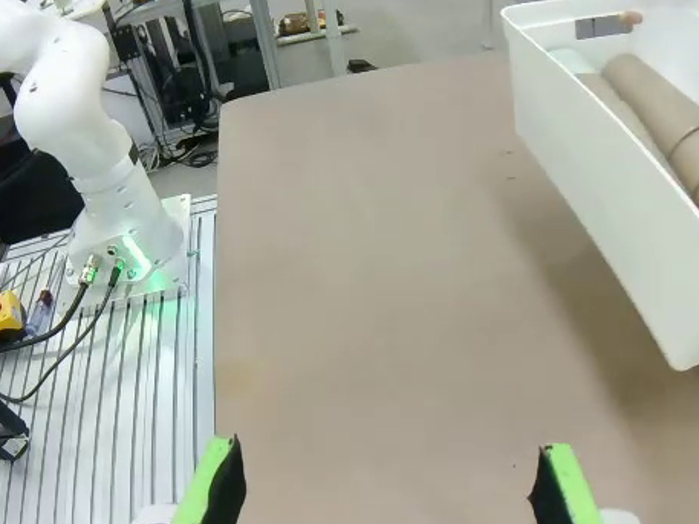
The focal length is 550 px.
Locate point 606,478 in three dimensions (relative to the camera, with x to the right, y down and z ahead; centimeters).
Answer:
(23.6, 19.8, 43.7)

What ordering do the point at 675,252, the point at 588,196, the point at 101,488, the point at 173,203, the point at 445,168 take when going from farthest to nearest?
the point at 173,203 > the point at 445,168 > the point at 101,488 > the point at 588,196 > the point at 675,252

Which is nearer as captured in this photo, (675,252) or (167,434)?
(675,252)

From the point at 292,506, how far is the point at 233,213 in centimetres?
42.6

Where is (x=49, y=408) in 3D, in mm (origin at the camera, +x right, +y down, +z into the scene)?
(-455, 220, 723)

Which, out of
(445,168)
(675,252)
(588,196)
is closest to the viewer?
(675,252)

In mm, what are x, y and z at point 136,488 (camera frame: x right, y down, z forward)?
(-276, 291, 630)

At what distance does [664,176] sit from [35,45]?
715mm

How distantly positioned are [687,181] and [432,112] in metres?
0.520

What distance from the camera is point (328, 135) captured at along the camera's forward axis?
33.49 inches

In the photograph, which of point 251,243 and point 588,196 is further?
point 251,243

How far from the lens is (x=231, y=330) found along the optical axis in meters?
0.613

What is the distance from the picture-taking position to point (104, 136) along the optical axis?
702 mm

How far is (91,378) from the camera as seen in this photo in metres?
0.755

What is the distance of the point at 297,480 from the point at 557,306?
1.096ft

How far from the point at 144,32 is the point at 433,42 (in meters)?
1.698

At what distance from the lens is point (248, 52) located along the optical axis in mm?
2687

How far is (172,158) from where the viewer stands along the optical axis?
2322 mm

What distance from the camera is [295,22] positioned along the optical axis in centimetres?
336.7

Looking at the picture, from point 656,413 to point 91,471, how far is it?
2.280 ft

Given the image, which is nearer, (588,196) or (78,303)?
(588,196)

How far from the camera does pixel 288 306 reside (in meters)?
0.625

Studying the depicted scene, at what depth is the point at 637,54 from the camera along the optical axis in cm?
56.1
